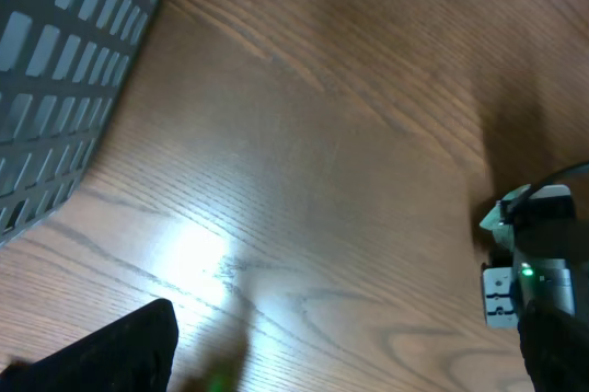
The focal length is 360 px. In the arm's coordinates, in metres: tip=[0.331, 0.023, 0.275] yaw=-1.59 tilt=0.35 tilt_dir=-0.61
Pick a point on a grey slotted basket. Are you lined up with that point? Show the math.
Grey slotted basket: at (66, 39)
Going straight down, the gripper lands at: (289, 181)
Offset right in the picture: about -0.125 m
Offset up in the picture: about 0.100 m
Picture right, in the arm's axes = (cos(yaw), sin(yaw)) = (cos(-1.59), sin(-1.59)) = (-0.019, -1.000)
Picture up, in the arm's axes = (-sin(yaw), cos(yaw)) = (1.000, -0.019)
Move = offset right * picture right + offset up * picture up = -0.125 * (-0.019, -1.000) + 0.100 * (1.000, -0.019) = (0.102, 0.123) m
Goal = tip + move = (0.331, 0.023) + (0.102, 0.123) = (0.433, 0.146) m
Length of the move = sqrt(0.102^2 + 0.123^2) = 0.160 m
Lined up (within 0.02 m)? 0.160 >= 0.02, so no
